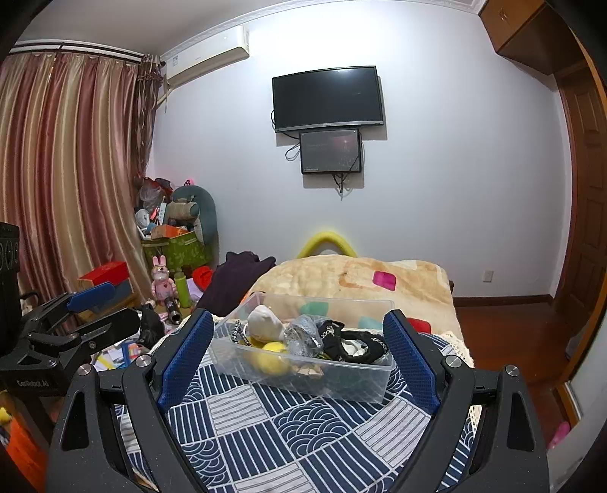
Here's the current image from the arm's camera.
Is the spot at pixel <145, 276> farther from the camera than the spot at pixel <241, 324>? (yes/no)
yes
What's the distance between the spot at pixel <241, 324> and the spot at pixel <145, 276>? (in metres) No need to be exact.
1.7 m
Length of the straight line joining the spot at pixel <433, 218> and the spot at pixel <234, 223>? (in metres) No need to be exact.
1.5 m
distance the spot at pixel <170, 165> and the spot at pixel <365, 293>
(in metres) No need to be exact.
2.0 m
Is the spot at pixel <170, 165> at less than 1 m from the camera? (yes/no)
no
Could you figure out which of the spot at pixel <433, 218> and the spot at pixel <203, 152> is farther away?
the spot at pixel <203, 152>
